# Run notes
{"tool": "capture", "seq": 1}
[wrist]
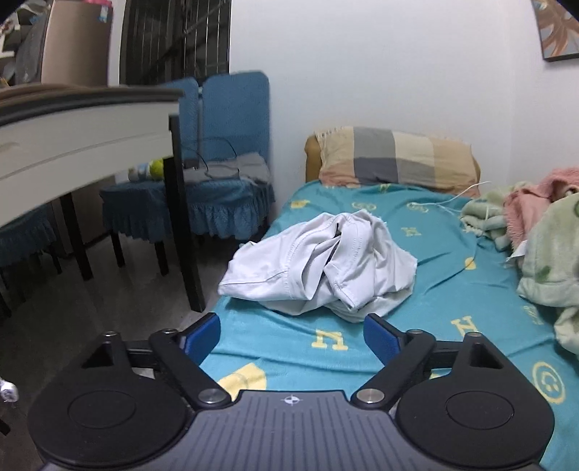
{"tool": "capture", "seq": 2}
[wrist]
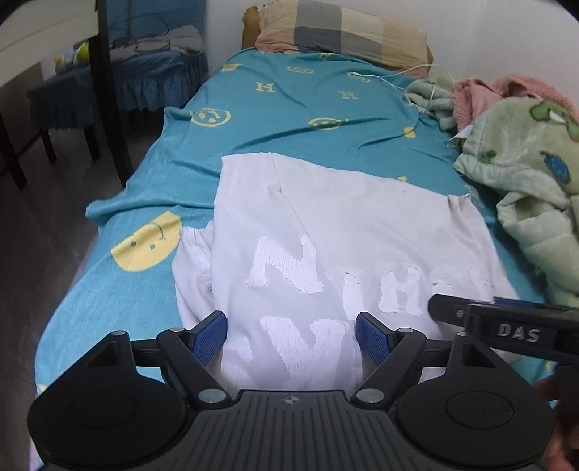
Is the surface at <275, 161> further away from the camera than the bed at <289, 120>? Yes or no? no
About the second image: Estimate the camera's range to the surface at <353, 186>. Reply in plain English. The image puts the surface at <353, 186> at a depth of 0.26 m.
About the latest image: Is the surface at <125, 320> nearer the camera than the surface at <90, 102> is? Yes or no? yes
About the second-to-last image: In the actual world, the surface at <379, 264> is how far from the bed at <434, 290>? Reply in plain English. The distance of the surface at <379, 264> from the bed at <434, 290> is about 0.15 m.
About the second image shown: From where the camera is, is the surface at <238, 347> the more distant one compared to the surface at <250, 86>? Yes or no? no
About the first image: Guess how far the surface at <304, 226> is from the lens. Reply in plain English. From where the picture was taken, the surface at <304, 226> is about 0.38 m away.
